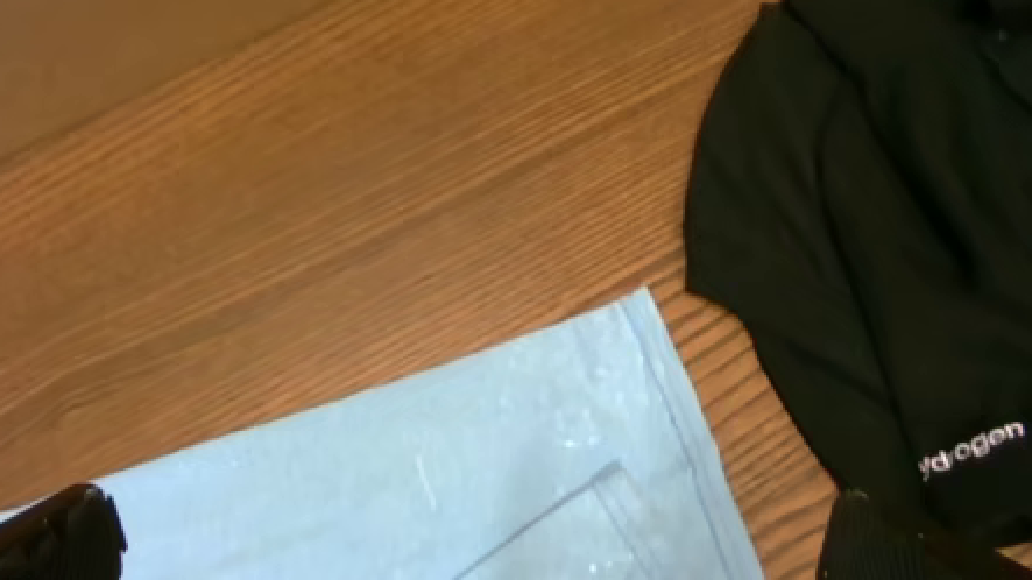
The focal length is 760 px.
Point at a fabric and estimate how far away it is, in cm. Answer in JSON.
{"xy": [474, 520], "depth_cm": 33.6}
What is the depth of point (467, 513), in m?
0.337
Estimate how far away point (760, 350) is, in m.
0.352
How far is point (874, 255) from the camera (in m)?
0.350
